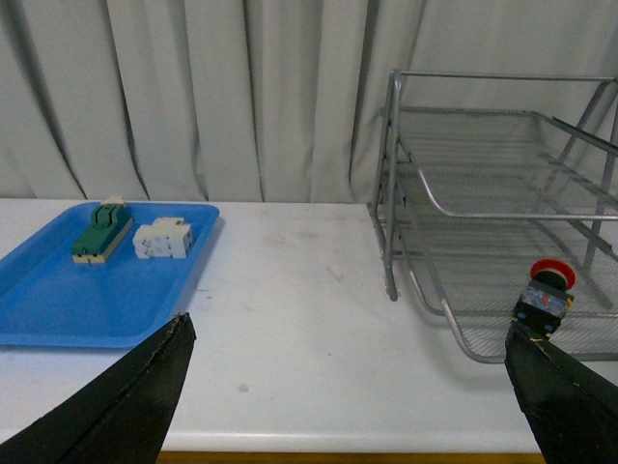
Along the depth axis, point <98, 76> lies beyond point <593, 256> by 0.10m.
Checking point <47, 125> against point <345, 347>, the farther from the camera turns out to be point <47, 125>.
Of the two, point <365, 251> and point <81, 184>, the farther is point <81, 184>.
